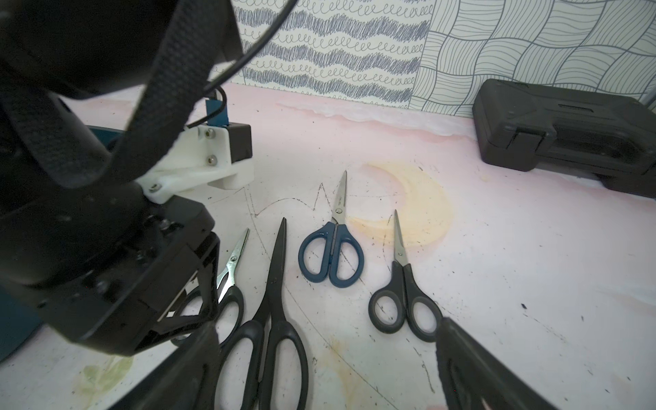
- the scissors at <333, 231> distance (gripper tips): 166 mm
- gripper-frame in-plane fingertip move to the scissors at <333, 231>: 8 mm to the right / 57 mm down
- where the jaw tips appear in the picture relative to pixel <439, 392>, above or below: above
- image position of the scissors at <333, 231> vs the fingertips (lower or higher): higher
